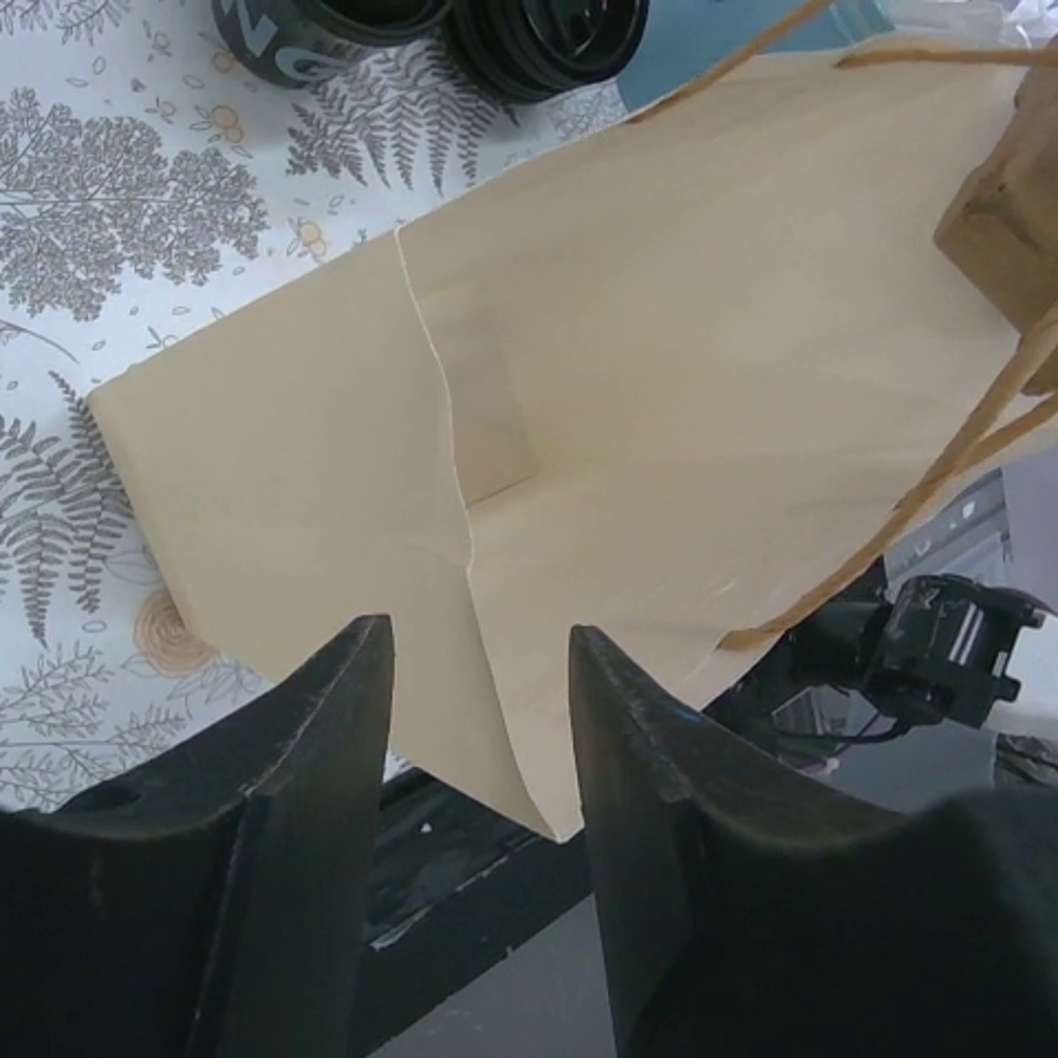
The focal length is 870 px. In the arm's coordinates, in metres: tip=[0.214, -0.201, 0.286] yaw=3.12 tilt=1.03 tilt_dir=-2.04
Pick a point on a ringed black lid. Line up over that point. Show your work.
Ringed black lid: pixel (547, 34)
Where the gripper would land: (119, 579)
Offset right in the picture ≈ 0.169 m
Offset up in the picture ≈ 0.255 m
Picture right, in the arm's axes = (cos(yaw), sin(yaw)) = (cos(3.12), sin(3.12)) = (-1.000, 0.022)
Picture up, in the arm's axes = (-sin(yaw), cos(yaw)) = (-0.022, -1.000)
Move = offset right · picture right + offset up · picture up = 0.169 · (-1.000, 0.022) + 0.255 · (-0.022, -1.000) = (-0.175, -0.251) m
Goal = tip + move = (0.214, -0.201) + (-0.175, -0.251) = (0.039, -0.452) m
Distance to move = √((-0.175)² + (-0.251)²) = 0.306 m
Lined up to begin with (within 0.02 m)? 0.306 ≥ 0.02, so no
